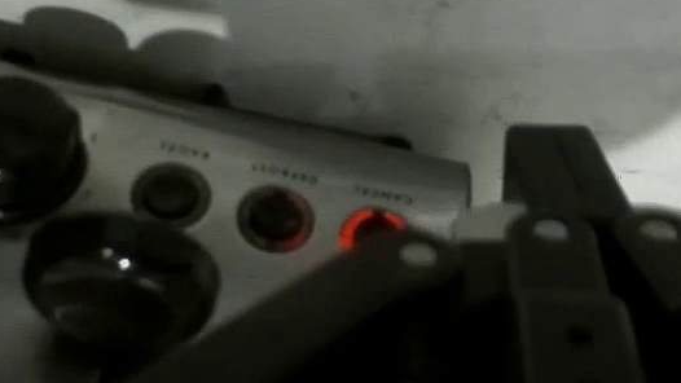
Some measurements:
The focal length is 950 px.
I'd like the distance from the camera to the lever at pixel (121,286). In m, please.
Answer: around 0.159 meters
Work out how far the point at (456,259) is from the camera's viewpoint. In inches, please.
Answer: around 4.9 inches
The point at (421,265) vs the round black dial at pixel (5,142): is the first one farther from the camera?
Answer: no
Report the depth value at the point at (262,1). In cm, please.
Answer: around 21.8 centimeters
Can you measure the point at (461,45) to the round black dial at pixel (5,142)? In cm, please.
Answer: around 10.3 centimeters
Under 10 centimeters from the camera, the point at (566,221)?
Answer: no
